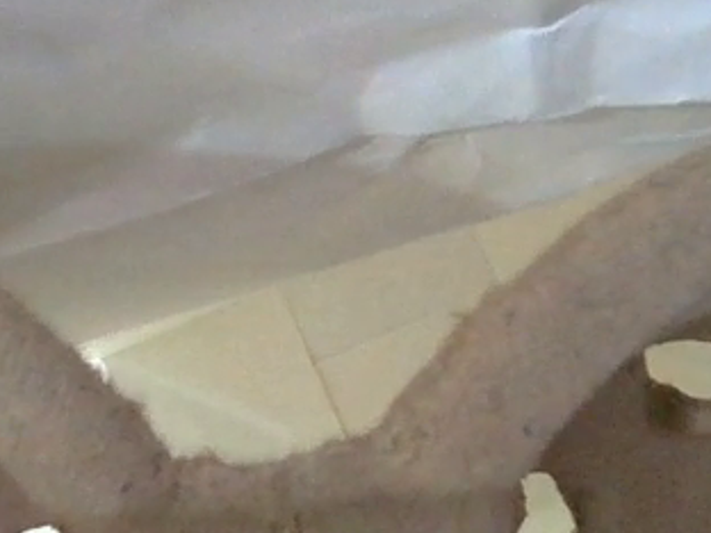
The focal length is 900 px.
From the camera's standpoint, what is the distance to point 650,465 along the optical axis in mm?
98

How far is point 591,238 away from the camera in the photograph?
0.219 feet

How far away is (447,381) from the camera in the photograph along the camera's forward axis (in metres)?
0.064

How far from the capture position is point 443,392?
0.064 metres

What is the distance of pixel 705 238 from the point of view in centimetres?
6.7

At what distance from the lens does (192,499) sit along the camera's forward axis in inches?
2.55

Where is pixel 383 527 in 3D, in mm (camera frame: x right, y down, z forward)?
(2, 19, 64)

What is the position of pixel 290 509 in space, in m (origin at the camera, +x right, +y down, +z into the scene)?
(-0.005, 0.018, 0.064)

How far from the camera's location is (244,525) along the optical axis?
2.52 inches

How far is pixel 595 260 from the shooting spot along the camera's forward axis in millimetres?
66

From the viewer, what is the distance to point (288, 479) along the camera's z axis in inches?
2.55

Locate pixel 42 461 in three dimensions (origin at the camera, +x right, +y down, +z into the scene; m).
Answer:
(-0.023, 0.014, 0.063)
